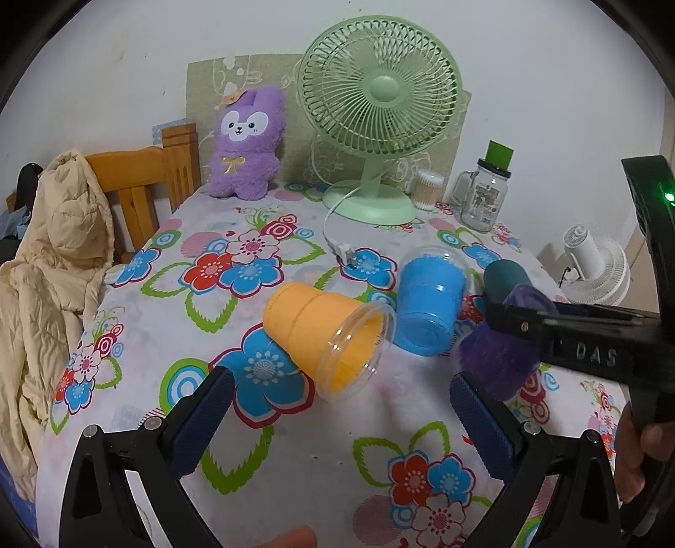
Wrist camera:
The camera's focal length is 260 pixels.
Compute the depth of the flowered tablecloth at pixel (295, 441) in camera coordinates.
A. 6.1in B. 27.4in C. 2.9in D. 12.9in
A
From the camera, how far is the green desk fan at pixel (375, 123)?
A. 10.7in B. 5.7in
A
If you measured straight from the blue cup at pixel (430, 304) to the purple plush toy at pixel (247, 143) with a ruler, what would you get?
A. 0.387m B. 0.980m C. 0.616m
A
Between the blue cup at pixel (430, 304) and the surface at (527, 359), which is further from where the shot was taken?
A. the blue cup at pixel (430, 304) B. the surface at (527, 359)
A
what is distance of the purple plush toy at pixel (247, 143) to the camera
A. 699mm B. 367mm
B
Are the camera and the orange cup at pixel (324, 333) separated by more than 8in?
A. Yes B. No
B
